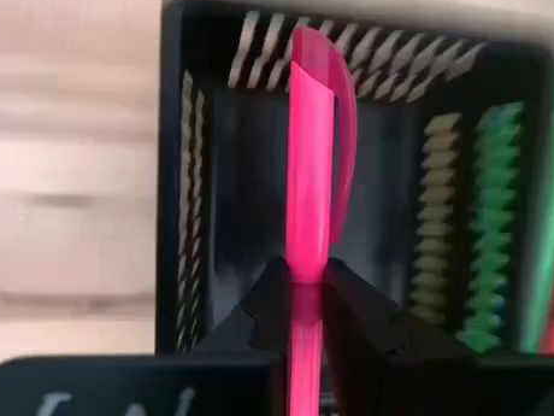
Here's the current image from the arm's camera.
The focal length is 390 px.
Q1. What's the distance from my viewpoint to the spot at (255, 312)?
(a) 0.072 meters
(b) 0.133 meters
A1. (a)

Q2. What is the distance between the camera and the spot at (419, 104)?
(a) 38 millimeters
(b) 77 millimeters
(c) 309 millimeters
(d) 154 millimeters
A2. (d)

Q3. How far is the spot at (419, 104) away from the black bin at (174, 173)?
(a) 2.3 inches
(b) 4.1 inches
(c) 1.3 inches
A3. (b)

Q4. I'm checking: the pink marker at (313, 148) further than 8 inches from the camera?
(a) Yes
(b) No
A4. (b)

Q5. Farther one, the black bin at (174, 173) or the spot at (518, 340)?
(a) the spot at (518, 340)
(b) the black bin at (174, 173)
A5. (a)

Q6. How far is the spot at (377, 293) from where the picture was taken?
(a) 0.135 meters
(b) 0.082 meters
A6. (b)

